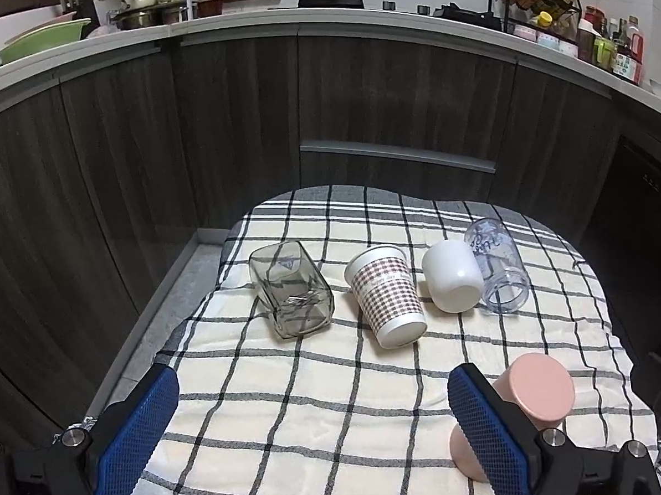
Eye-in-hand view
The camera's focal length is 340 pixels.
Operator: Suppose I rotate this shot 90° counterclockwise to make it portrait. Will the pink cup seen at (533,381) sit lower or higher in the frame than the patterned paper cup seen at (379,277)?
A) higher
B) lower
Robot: A
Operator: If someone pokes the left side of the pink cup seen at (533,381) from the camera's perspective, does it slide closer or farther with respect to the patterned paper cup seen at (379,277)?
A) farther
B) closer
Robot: A
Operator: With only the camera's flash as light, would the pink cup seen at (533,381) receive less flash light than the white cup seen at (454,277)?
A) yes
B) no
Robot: B
